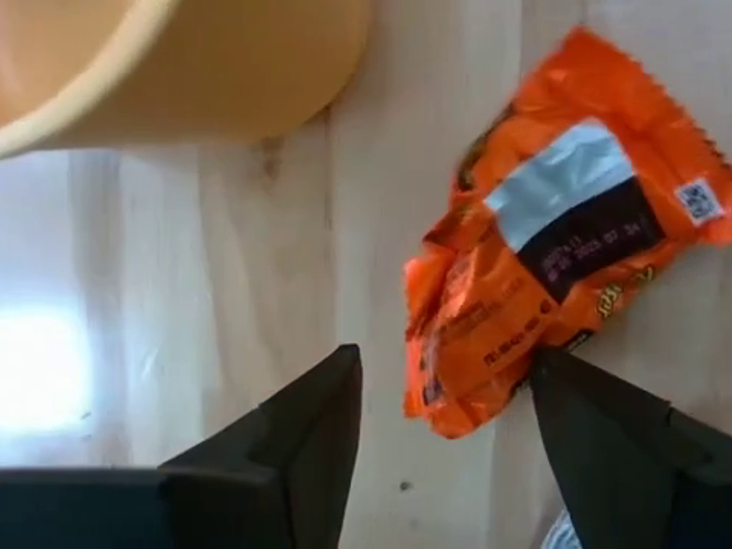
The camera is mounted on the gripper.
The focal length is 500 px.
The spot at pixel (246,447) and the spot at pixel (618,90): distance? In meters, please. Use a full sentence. The spot at pixel (246,447) and the spot at pixel (618,90) are 0.093 meters apart.
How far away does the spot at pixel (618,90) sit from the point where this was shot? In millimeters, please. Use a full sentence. The range from the camera to the spot at pixel (618,90) is 95 millimeters.
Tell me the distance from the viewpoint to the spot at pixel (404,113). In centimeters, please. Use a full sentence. The camera is separated from the spot at pixel (404,113) by 11.9 centimeters.
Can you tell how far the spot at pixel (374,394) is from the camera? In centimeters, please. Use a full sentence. Measured from the camera, the spot at pixel (374,394) is 13.2 centimeters away.
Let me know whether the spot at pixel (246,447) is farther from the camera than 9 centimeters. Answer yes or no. no
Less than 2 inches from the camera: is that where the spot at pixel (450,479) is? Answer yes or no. no
